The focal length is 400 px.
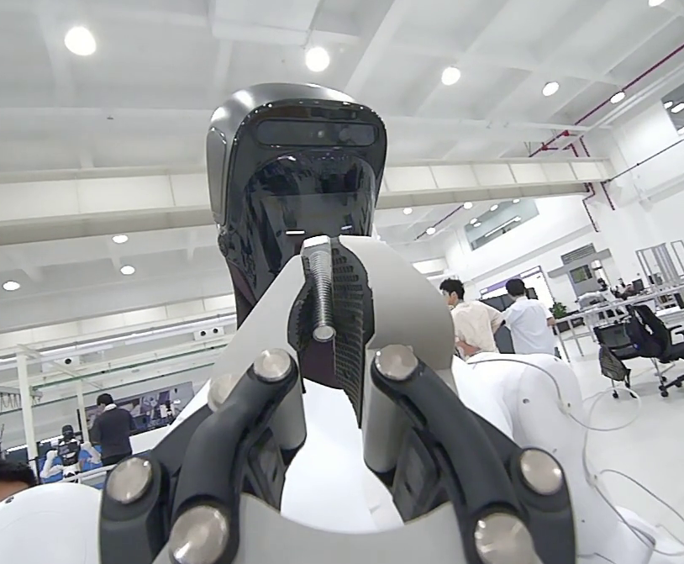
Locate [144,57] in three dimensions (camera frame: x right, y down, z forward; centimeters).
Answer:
(-186.3, -207.9, 365.4)

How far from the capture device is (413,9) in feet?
12.719

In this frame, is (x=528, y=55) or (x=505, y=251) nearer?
(x=528, y=55)

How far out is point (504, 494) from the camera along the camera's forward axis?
0.064 m

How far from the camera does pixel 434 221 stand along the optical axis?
634.1 centimetres

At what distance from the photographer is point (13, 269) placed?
5.469 m

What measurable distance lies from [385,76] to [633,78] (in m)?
3.858

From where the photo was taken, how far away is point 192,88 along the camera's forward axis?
406.6cm

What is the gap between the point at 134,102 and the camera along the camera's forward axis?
4.043 meters

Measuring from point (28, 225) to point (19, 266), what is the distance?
1614 mm

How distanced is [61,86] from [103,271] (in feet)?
9.475

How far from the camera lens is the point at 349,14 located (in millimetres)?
3906

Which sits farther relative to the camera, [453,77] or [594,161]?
[594,161]

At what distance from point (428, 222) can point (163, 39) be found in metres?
4.258

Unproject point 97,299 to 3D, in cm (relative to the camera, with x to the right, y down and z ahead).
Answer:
(-359.9, 26.0, 590.7)

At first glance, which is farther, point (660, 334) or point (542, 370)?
point (660, 334)

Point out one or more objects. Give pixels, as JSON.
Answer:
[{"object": "threaded metal bolt", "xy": [319, 289]}]

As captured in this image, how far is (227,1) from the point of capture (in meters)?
3.364
